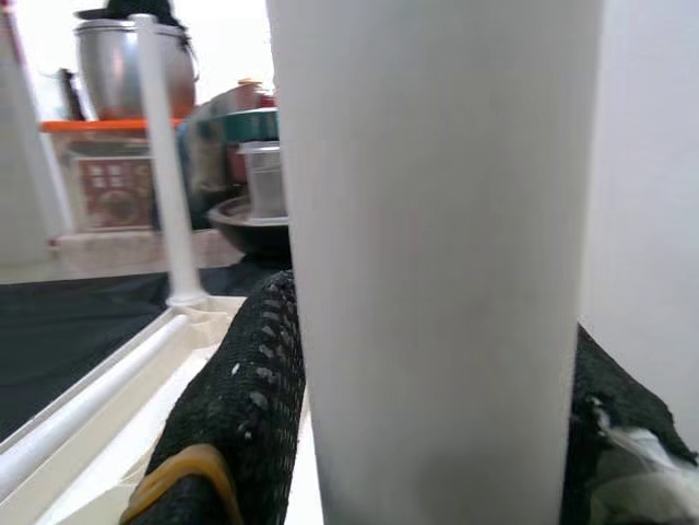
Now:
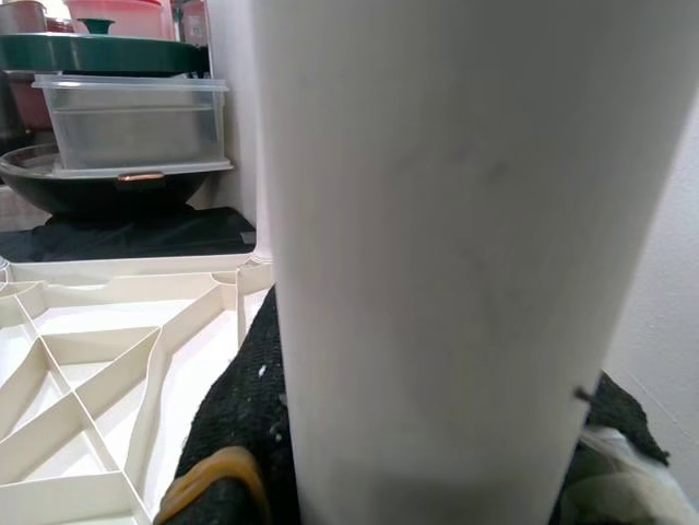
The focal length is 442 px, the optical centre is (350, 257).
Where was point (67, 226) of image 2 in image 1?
[253, 265]
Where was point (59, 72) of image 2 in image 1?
[259, 140]
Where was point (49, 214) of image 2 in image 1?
[243, 254]
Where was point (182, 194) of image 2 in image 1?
hidden
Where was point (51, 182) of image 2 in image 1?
[246, 228]
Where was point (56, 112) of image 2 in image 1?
[252, 171]
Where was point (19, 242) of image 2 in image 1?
[218, 277]
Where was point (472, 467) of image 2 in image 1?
out of view
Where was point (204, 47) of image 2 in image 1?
hidden
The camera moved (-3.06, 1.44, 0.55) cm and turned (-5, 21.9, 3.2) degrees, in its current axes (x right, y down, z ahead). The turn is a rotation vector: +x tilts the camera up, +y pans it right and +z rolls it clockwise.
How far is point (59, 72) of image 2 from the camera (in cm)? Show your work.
Match in image 1: (259, 140)
Lens distortion: small
Without the rotation = (259, 140) rotated by (5, -21.9, -3.2) degrees = (41, 83)
Disparity in x = 41 - 59 = -18 px
Pixels from centre = 41 - 350 = -309 px
Depth = (focal length * move right - pixels from centre * move ahead) / disparity = (442 * (-3.06) - (-309) * 0.55) / (-18) = (-1352.52 - (-169.95)) / (-18) = -1182.57 / (-18) = 65.7 cm
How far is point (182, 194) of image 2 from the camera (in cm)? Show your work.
Match in image 1: hidden, so can't triangulate
Estimated depth: about 78.8 cm
